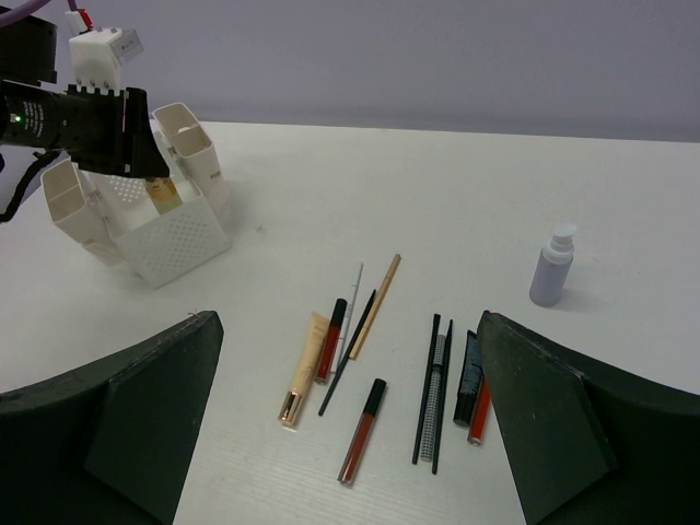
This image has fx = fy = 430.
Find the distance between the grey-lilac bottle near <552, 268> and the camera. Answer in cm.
It's roughly 42.9 centimetres from the lens.

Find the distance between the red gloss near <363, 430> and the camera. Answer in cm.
It's roughly 41.1 centimetres from the lens.

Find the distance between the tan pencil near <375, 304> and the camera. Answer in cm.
It's roughly 50.4 centimetres from the lens.

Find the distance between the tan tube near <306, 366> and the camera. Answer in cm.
It's roughly 45.7 centimetres from the lens.

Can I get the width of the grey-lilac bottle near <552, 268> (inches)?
Around 1.2 inches across.

